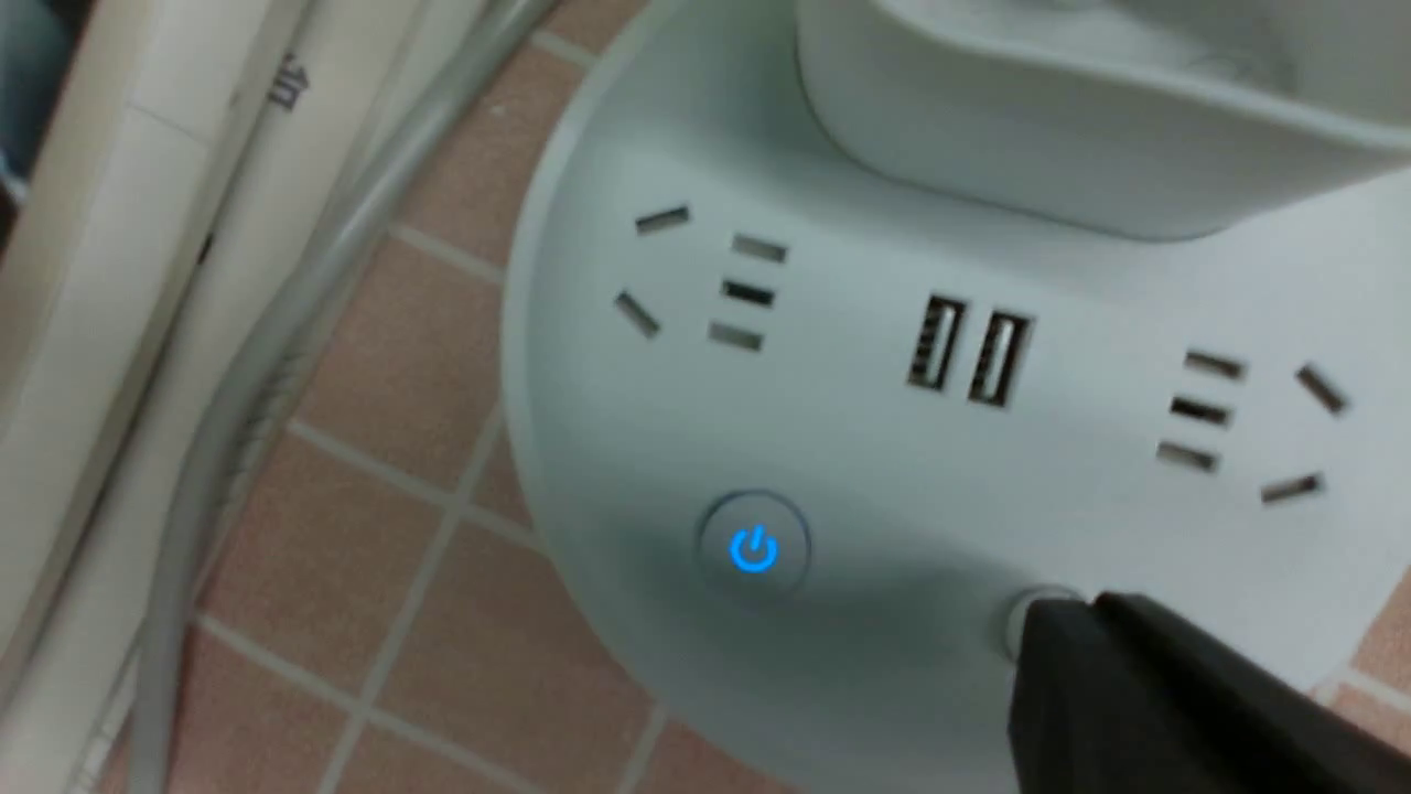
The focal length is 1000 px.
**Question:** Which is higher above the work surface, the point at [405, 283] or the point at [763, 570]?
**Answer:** The point at [763, 570].

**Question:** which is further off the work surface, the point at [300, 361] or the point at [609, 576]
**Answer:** The point at [609, 576].

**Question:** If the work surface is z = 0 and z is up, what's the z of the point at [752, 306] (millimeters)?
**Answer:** About 30 millimetres.

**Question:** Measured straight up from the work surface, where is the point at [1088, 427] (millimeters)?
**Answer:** About 30 millimetres.

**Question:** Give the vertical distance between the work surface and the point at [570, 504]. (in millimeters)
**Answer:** About 27 millimetres.

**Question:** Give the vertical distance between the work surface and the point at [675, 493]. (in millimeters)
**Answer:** About 30 millimetres.

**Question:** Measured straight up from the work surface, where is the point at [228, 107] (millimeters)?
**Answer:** About 23 millimetres.

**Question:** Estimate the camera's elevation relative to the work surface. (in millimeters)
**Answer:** About 174 millimetres.

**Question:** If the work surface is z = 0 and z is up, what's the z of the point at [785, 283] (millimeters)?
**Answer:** About 30 millimetres.

